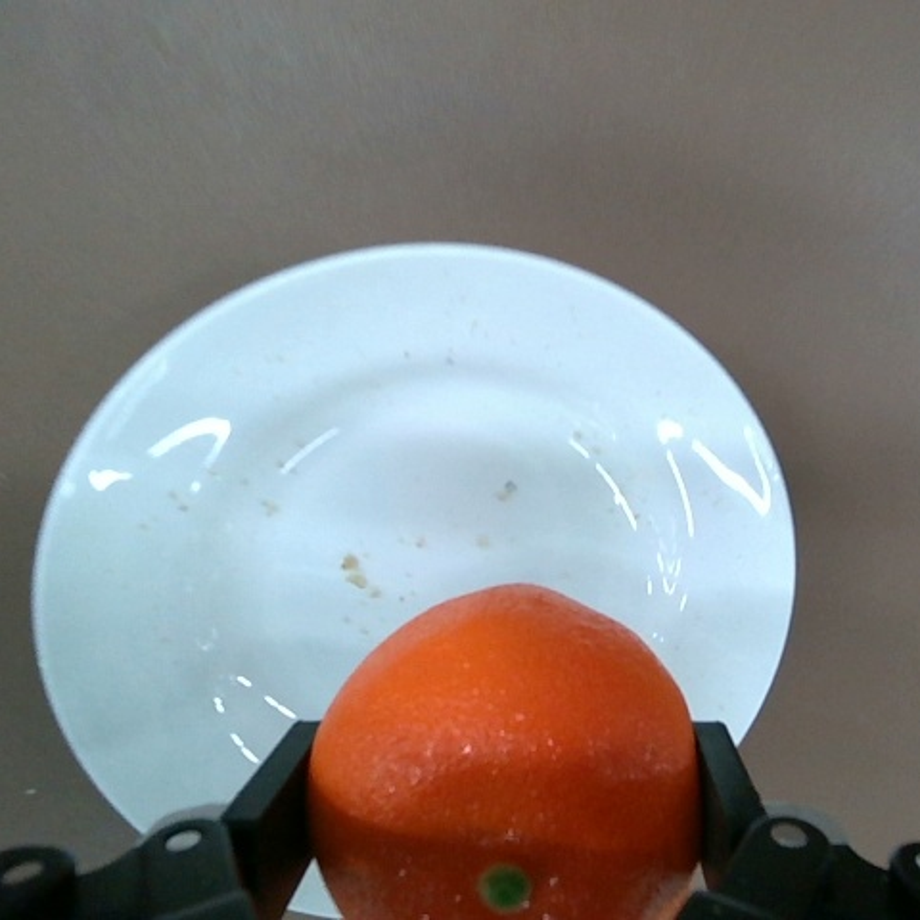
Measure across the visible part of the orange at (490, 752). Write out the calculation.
True size ≈ 6.7 cm
Opposite edges: (313, 752), (696, 752)
Size in the image = 696 − 313 = 383 px
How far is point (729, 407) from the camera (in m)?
0.226
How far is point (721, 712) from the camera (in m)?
0.264
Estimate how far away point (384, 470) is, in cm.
23.8
